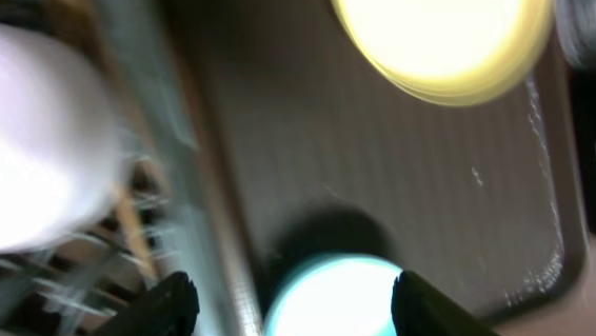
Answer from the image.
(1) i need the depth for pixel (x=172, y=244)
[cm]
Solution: 22.9 centimeters
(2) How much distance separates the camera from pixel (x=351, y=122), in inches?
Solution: 10.5 inches
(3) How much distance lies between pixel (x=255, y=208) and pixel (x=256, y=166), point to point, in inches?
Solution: 1.2 inches
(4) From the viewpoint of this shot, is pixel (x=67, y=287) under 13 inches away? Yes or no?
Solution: yes
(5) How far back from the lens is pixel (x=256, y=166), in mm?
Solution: 251 millimeters
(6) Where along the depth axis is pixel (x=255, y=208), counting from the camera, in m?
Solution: 0.252 meters
